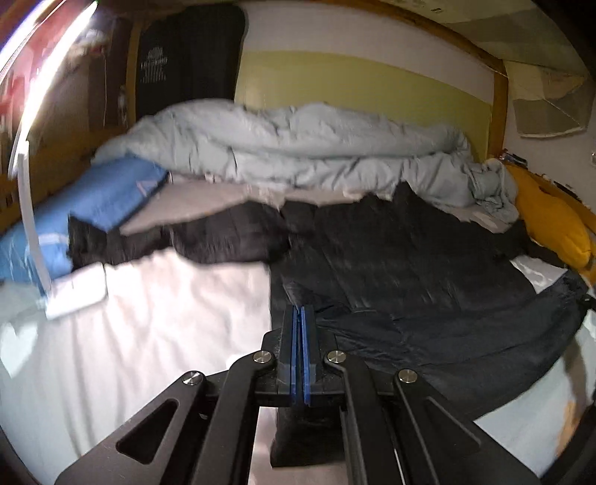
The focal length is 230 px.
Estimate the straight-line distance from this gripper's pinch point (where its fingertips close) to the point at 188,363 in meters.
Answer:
0.16

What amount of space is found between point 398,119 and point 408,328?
1.05m

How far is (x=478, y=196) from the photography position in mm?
747

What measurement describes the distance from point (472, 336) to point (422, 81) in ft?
3.86

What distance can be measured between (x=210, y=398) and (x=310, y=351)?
0.04 m

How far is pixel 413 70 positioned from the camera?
2.470ft

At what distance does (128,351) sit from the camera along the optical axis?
194mm

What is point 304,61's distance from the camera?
75.7 cm

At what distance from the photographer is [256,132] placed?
2.014ft

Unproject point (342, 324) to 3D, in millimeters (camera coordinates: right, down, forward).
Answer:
(53, 85, 260)

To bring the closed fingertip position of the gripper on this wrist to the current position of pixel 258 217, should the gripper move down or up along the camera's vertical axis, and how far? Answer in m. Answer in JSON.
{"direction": "up", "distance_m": 0.101}

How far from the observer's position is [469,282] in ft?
1.04

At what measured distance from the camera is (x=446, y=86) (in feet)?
2.54

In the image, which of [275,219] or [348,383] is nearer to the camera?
[348,383]

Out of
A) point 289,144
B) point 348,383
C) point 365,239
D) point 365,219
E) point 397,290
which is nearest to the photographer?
point 348,383

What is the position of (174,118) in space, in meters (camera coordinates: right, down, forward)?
(-0.431, -0.465, 0.619)

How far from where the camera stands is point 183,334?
0.758ft

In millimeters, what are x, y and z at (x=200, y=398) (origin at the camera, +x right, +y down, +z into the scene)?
(-31, 46, 57)

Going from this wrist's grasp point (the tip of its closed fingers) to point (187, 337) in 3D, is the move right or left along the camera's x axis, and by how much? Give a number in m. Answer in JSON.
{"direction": "left", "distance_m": 0.125}

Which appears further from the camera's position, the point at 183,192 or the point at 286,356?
the point at 183,192

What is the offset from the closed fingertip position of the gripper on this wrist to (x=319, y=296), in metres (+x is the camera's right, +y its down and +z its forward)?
(0.028, 0.022, 0.158)

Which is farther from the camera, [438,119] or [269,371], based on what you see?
[438,119]

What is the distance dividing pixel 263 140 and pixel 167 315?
55.8cm

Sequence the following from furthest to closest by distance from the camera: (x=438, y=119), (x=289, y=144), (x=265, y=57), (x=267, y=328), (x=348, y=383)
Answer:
(x=438, y=119) → (x=265, y=57) → (x=289, y=144) → (x=267, y=328) → (x=348, y=383)

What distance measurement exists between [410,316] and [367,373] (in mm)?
229

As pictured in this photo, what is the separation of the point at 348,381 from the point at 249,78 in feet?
3.68

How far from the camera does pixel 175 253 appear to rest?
35.9 cm
